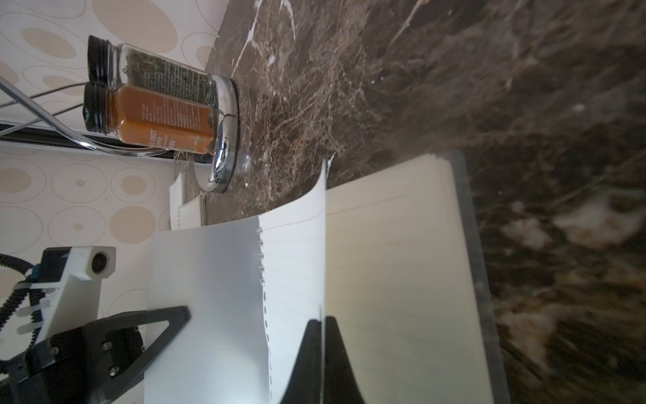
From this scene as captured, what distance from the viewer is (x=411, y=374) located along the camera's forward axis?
0.099 m

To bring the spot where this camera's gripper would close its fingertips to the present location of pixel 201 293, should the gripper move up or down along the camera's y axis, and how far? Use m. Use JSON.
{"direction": "down", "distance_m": 0.037}

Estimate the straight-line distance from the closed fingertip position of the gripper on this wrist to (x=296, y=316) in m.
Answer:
0.081

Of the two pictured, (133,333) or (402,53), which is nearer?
(402,53)

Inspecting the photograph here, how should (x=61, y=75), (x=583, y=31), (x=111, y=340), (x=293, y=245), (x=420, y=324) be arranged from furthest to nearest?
(x=61, y=75), (x=111, y=340), (x=293, y=245), (x=420, y=324), (x=583, y=31)

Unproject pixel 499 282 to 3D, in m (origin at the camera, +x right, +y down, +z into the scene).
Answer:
(0.060, 0.026, 0.076)

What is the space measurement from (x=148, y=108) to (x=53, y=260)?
0.530 feet

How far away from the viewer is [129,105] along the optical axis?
0.697 feet

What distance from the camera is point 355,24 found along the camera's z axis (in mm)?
127

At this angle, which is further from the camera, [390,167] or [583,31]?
[390,167]

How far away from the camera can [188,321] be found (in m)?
0.224

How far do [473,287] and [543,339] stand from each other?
2.1cm

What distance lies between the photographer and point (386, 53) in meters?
0.111

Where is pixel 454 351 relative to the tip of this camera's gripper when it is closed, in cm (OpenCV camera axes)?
(5.0, 0.3, -0.9)

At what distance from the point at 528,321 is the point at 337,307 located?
0.087 m

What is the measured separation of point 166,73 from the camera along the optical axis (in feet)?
0.796

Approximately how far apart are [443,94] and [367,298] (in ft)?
0.309

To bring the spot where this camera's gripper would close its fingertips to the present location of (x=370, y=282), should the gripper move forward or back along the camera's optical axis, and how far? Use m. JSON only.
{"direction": "forward", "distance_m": 0.021}

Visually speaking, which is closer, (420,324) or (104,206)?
(420,324)

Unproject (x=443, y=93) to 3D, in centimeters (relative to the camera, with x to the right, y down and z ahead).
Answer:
(4.9, -4.0, 9.0)

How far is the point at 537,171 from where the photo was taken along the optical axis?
0.226ft

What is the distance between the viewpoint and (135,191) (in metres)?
0.685

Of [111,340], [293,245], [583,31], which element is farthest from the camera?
[111,340]

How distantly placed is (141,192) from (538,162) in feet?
2.888

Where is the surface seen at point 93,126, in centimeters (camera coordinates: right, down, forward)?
(-20.9, -6.3, 20.6)

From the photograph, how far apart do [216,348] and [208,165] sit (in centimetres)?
19.7

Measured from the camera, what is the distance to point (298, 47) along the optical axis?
6.73 inches
